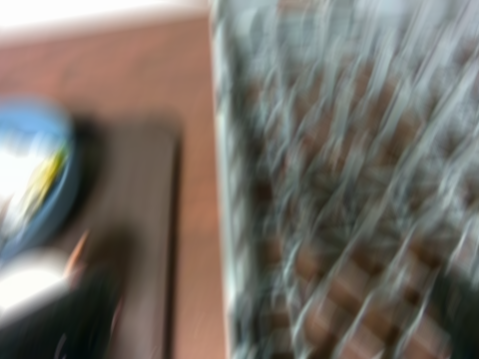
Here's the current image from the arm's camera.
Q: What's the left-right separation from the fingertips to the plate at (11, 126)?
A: Left by 29.9 centimetres
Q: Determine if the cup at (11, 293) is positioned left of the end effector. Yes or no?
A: Yes
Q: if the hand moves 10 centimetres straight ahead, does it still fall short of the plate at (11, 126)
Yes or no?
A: Yes
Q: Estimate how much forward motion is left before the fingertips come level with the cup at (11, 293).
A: Around 10.3 centimetres
